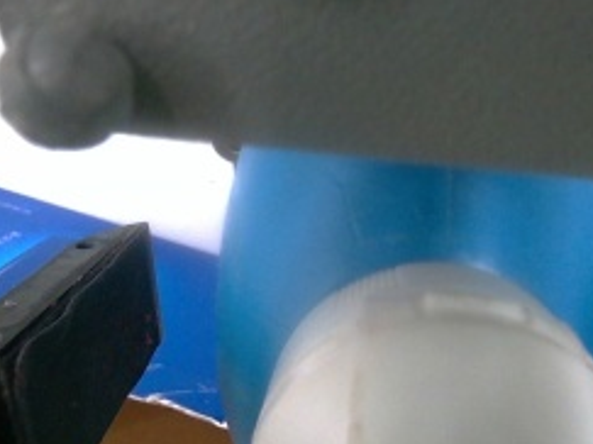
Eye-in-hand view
### Which one is less deep in the scene, the point at (159, 220) or the point at (189, 289)?
The point at (189, 289)

### Distance between the point at (130, 147) and the point at (198, 196) please
I need it in cm. Don't use digits.
Six centimetres

### How far apart are the point at (189, 289) and the point at (157, 164) in real space, point to point? I need it in cm. Don't use digits.
Ten centimetres

### Find the distance between the point at (84, 176) and the camera. I need it in cm. Don't use digits.
Thirty-nine centimetres

